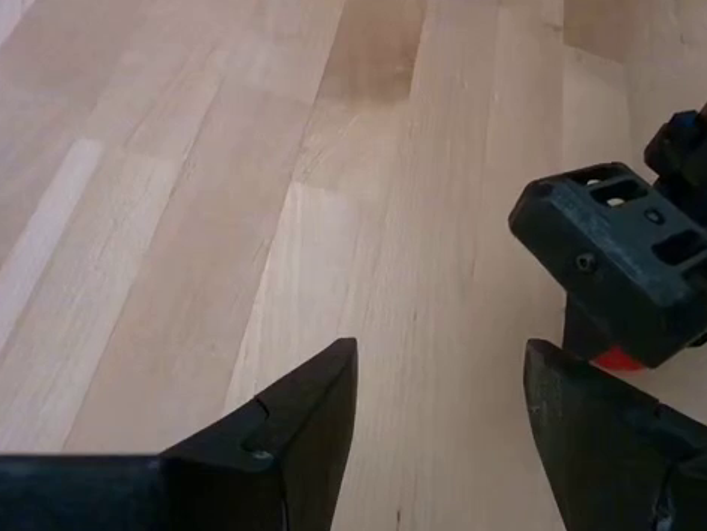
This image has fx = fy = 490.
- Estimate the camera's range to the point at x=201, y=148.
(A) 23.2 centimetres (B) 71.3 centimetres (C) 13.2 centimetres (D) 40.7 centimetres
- A
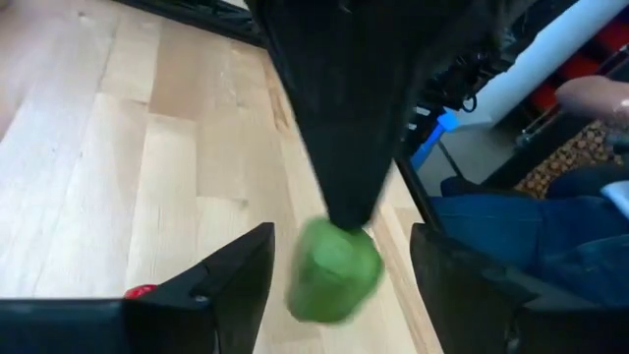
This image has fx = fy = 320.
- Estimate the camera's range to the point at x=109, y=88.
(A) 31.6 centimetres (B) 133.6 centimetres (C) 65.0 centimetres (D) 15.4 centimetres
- A
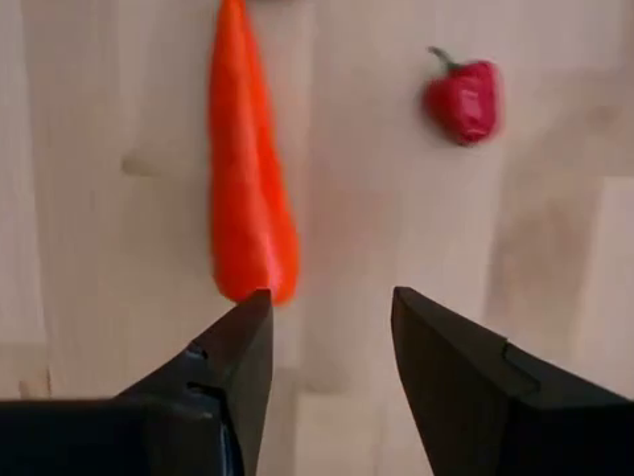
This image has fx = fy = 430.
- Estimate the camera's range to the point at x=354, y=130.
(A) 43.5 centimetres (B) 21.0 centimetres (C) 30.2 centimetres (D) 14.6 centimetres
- B
